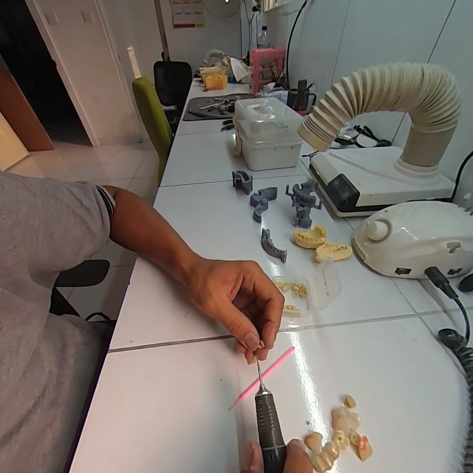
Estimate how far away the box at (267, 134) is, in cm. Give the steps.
Endpoints: (267, 97), (267, 170)
Real size ≈ 21.9 cm
Size in pixels = 170 - 97 = 73 px
Focal length ≈ 220 px
Distance from the camera = focal length * real size / size in pixels = 220 * 21.9 / 73 = 66.0 cm
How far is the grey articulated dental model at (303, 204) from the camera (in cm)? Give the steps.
Endpoints: (296, 183), (309, 228)
Real size ≈ 9.4 cm
Size in pixels = sqrt((309 - 296)^2 + (228 - 183)^2) = 47 px
Distance from the camera = focal length * real size / size in pixels = 220 * 9.4 / 47 = 44.0 cm
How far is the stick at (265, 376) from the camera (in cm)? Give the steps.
Endpoints: (229, 409), (294, 347)
Real size ≈ 10.0 cm
Size in pixels = sqrt((294 - 229)^2 + (409 - 347)^2) = 90 px
Distance from the camera = focal length * real size / size in pixels = 220 * 10.0 / 90 = 24.4 cm
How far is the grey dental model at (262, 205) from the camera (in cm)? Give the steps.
Endpoints: (276, 187), (255, 221)
Real size ≈ 9.0 cm
Size in pixels = sqrt((276 - 255)^2 + (221 - 187)^2) = 40 px
Distance from the camera = focal length * real size / size in pixels = 220 * 9.0 / 40 = 49.5 cm
